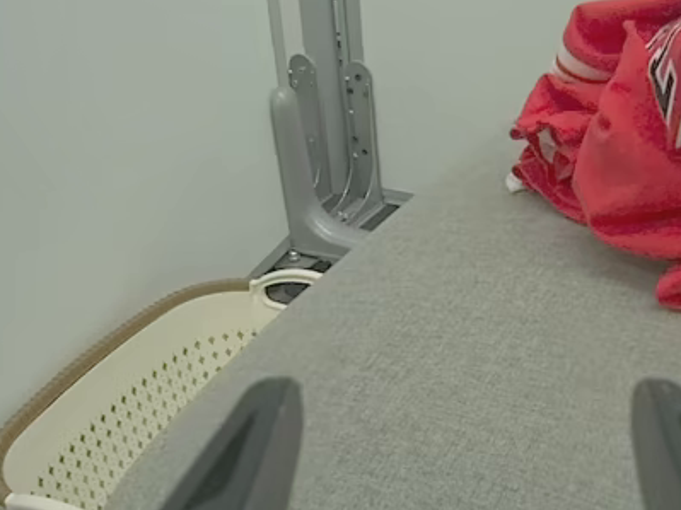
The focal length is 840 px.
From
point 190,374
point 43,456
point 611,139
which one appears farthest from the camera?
point 190,374

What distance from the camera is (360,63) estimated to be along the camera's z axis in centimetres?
103.1

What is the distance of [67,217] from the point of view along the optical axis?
67.5cm

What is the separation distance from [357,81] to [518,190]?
0.656 metres

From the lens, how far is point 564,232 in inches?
14.35

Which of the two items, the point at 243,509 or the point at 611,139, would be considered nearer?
the point at 243,509

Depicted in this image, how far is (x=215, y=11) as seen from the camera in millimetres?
807

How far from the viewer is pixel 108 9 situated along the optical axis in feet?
2.250

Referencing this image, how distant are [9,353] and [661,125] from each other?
51.1 cm

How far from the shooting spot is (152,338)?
2.488 feet

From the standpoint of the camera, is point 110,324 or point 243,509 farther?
point 110,324

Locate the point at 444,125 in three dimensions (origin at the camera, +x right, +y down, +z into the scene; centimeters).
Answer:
(12.7, -15.5, 102.2)

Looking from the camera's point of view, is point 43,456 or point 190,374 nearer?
point 43,456

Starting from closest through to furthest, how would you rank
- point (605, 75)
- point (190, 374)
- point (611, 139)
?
point (611, 139) → point (605, 75) → point (190, 374)

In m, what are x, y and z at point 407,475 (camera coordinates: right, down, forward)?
(0.021, 0.069, 0.256)

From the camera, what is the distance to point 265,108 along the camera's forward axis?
902mm

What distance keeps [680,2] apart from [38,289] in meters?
0.506

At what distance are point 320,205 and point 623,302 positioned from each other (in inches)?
27.48

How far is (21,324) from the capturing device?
0.646 meters

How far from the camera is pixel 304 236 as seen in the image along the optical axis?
995 millimetres

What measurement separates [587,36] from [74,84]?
425mm

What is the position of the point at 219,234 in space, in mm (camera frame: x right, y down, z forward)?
(-119, -19, 866)

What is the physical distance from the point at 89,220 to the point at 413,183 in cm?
48.6
